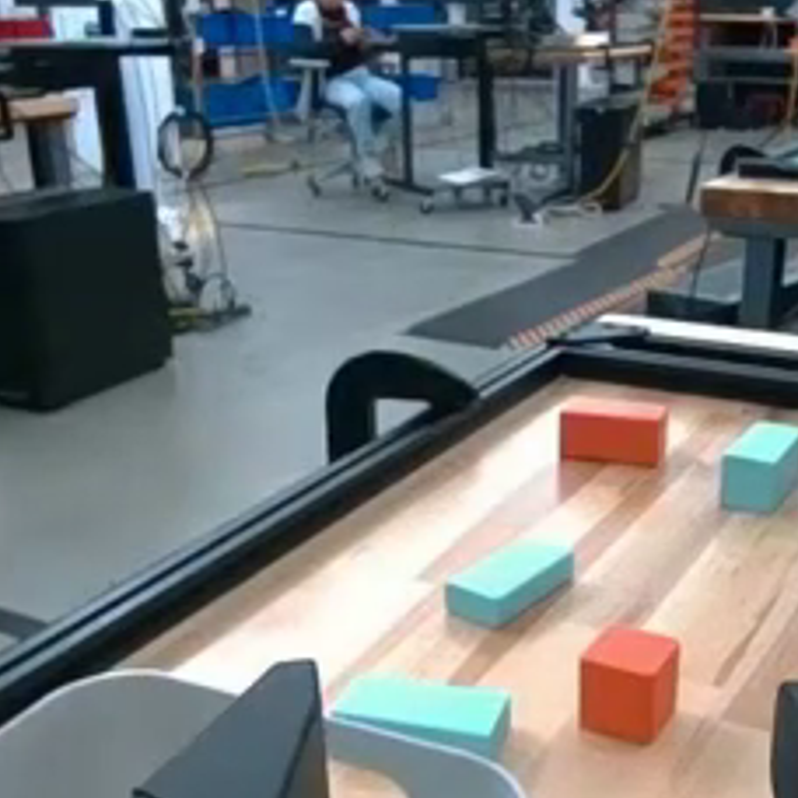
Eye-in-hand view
Does the red block @ (631,666) measure less than 5 centimetres in width?
yes
With the wrist camera held in place, toward which side should the teal block @ (523,572) be moved to centre it horizontally in the image?
left
Must the red block @ (631,666) go left or right to be in the horizontal centre of the picture?
left
